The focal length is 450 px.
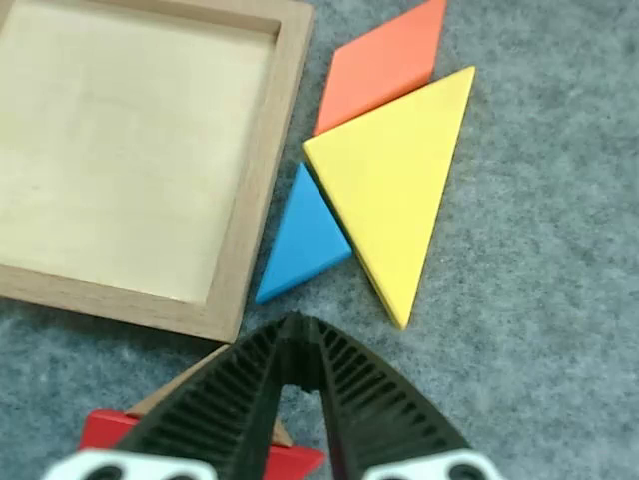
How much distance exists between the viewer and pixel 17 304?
0.141 m

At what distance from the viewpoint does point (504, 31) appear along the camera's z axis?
0.561 feet

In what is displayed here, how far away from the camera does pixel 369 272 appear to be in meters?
0.140

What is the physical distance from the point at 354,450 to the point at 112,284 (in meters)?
0.098

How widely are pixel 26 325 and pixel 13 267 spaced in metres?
0.018

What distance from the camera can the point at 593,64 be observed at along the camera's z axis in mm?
169

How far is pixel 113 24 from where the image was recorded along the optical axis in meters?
0.165

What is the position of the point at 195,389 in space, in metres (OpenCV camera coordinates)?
(-0.027, 0.030, 0.091)

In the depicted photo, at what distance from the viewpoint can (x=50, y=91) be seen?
158 mm

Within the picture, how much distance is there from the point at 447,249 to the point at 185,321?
86 millimetres

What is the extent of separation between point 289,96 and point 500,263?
9.1 cm

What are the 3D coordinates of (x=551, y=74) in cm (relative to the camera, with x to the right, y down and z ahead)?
(8.1, -6.1, 16.7)

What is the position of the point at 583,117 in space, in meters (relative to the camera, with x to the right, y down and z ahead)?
(0.091, -0.044, 0.163)

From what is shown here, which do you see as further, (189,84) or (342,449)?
(189,84)

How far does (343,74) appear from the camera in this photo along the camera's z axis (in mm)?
156

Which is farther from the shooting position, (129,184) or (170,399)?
(129,184)

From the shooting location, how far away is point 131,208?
0.487ft

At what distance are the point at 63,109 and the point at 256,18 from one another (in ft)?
0.244

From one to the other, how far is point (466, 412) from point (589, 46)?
0.142m

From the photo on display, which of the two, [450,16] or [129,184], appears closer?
[129,184]

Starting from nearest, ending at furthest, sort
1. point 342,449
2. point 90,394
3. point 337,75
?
point 342,449
point 90,394
point 337,75

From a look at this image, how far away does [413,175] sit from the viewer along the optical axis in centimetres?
14.7

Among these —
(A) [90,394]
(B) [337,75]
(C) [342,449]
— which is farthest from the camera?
(B) [337,75]
